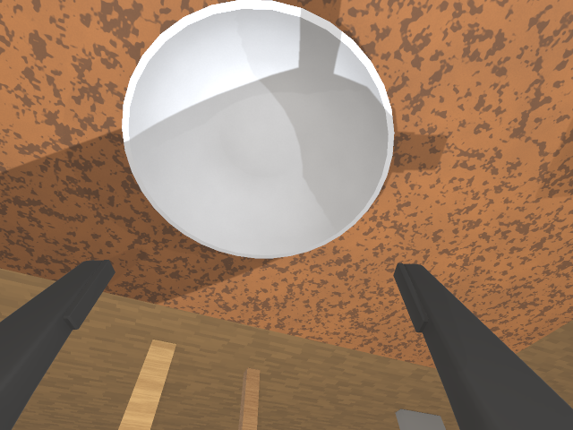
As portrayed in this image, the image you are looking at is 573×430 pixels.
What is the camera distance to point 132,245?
0.241 metres

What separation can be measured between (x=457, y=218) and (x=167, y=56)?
0.233 meters

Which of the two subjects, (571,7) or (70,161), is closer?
(571,7)

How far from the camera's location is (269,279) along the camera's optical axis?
0.270 m

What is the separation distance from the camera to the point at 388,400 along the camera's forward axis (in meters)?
2.341

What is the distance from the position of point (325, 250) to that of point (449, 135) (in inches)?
5.04

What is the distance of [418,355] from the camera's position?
0.358 m

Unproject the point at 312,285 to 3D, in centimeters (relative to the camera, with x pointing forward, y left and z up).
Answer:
(27.6, -2.5, -6.9)

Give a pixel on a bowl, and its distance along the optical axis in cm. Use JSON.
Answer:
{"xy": [258, 129], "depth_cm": 18.2}

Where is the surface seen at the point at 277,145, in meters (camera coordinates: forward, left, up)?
(0.189, 0.006, 0.046)

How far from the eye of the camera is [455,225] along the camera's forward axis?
23.7cm

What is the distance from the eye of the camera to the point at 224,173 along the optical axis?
0.652 feet

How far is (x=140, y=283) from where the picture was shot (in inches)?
10.59

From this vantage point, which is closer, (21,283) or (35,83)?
(35,83)

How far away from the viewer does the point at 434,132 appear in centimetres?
19.0

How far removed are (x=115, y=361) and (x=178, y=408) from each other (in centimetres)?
81.2

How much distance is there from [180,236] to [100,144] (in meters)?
0.088

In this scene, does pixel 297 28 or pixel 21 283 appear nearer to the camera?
pixel 297 28
